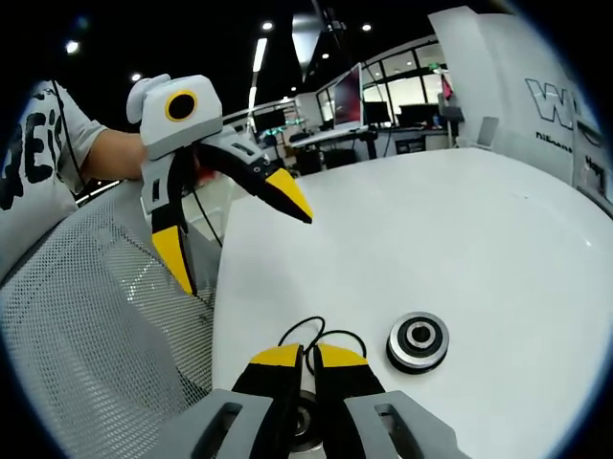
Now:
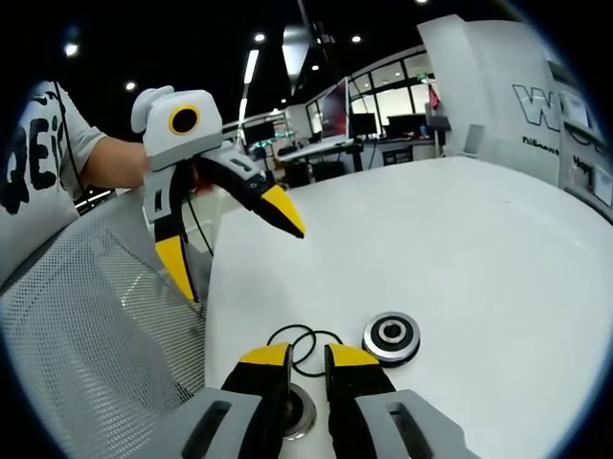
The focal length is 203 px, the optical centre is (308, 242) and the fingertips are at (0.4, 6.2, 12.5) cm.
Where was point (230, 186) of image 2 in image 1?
[233, 172]
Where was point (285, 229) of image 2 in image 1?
[292, 215]
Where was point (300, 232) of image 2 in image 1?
[307, 217]
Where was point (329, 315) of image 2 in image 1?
[347, 311]
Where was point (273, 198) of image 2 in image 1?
[278, 182]
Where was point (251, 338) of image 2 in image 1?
[261, 335]
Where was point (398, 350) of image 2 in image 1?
[426, 356]
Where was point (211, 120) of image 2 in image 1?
[209, 104]
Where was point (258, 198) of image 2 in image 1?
[262, 182]
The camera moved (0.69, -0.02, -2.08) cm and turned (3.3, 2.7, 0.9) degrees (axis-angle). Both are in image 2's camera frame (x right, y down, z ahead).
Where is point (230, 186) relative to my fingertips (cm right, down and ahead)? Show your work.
Same point in image 1: (233, 172)
Lens distortion: small
Corrected for the turn = (233, 172) rotated by (-3.3, -2.7, -0.9) degrees = (222, 185)
Shift in x = 222 − 230 = -8 px, too small to triangulate
Depth by eye ≈ 17.2 cm
Right of the camera ≈ -7.2 cm
Down from the camera ≈ -5.1 cm
From the fingertips = (right, down, depth) − fingertips = (-7.2, -5.1, 17.2) − (0.4, 6.2, 12.5) = (-7.6, -11.3, 4.7) cm
Is that point where the fingertips would close? no
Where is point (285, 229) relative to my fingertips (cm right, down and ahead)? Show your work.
Same point in image 1: (292, 215)
Lens distortion: small
Corrected for the turn = (292, 215) rotated by (-3.3, -2.7, -0.9) degrees = (282, 227)
Shift in x = 282 − 285 = -3 px, too small to triangulate
Depth by eye ≈ 16.5 cm
Right of the camera = (x − centre x) × depth ÷ focal length = (285 − 308) × 16.5 ÷ 203 = -1.9 cm
Down from the camera = (y − centre y) × depth ÷ focal length = (229 − 242) × 16.5 ÷ 203 = -1.1 cm
From the fingertips = (right, down, depth) − fingertips = (-1.9, -1.1, 16.5) − (0.4, 6.2, 12.5) = (-2.3, -7.3, 4.0) cm
Is that point where the fingertips would close? no
